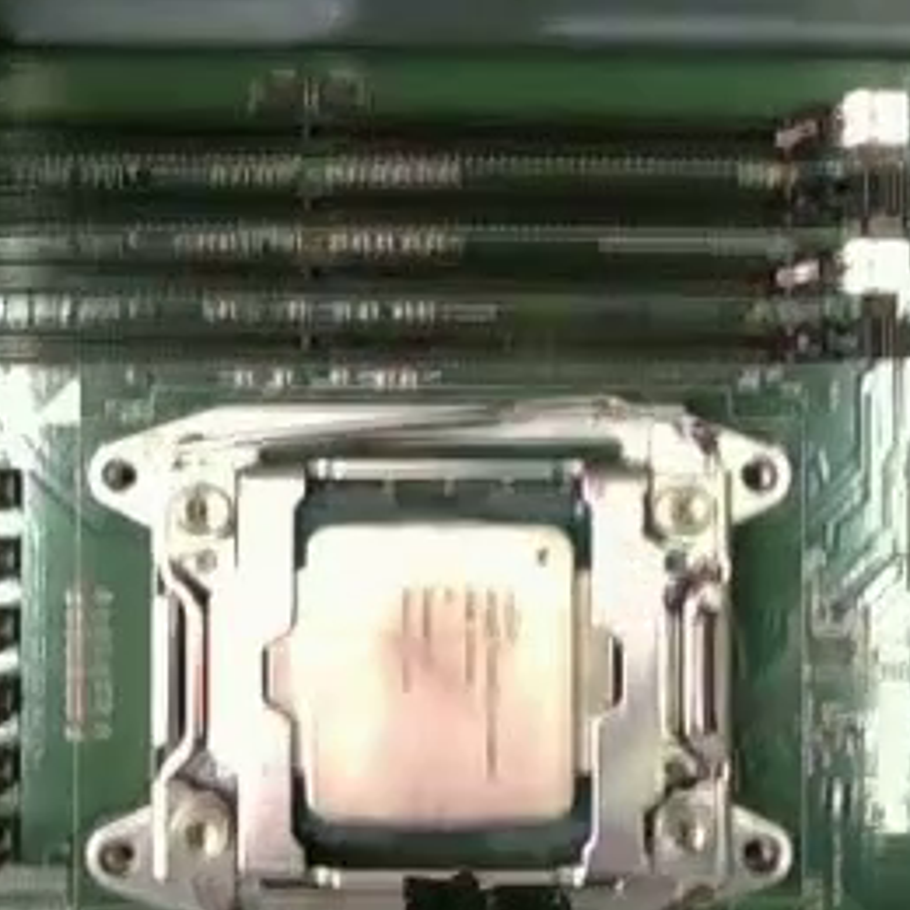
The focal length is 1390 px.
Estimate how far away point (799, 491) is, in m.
0.206
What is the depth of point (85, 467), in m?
0.204
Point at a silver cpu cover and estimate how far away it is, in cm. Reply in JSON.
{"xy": [446, 614], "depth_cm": 19.6}
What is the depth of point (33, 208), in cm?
20.3
